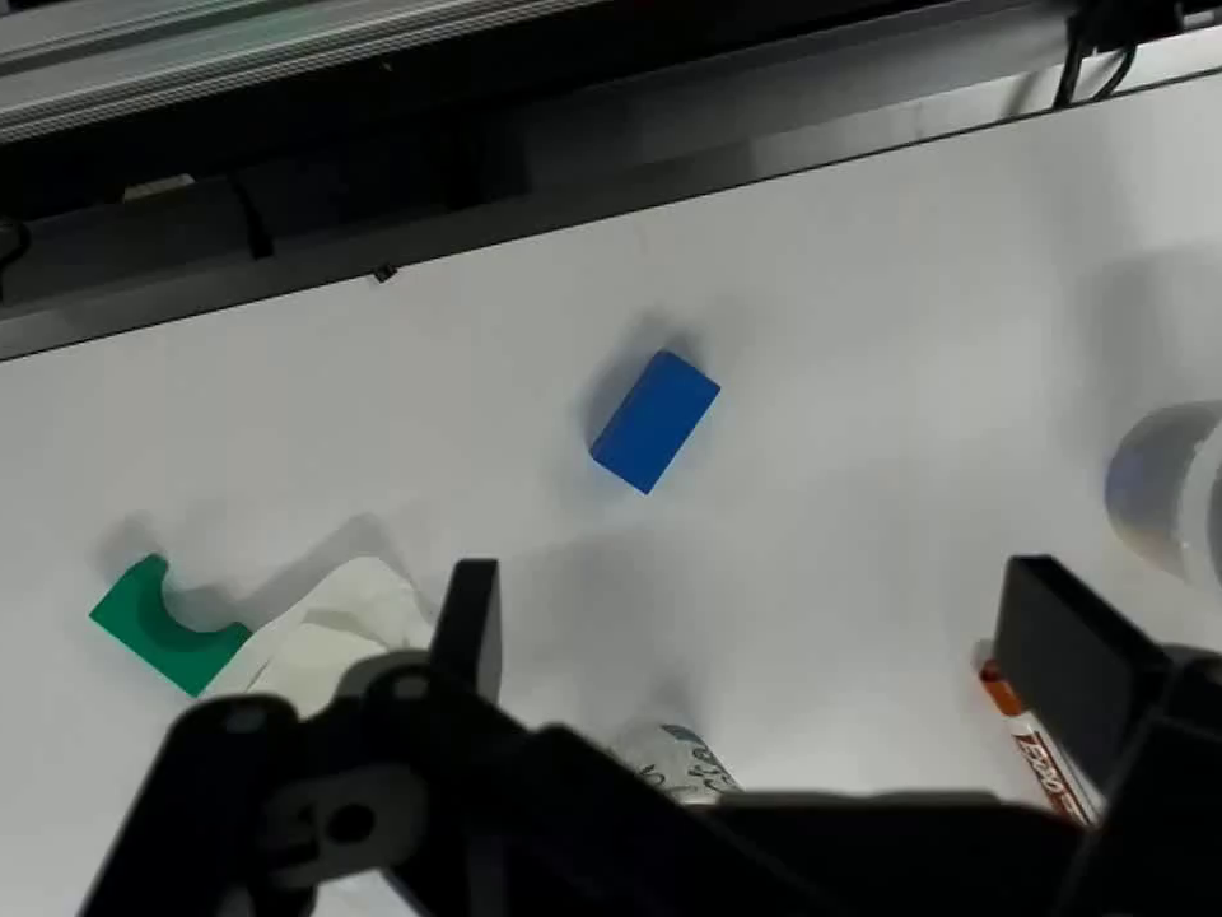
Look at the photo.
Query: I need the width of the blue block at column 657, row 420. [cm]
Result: 3.6 centimeters
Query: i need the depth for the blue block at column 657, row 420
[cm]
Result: The camera is 43.0 centimeters from the blue block at column 657, row 420.
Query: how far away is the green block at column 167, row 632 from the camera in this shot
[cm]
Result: 43.5 centimeters, roughly.
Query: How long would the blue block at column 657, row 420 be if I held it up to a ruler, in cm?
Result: Roughly 6.2 centimeters at its longest.
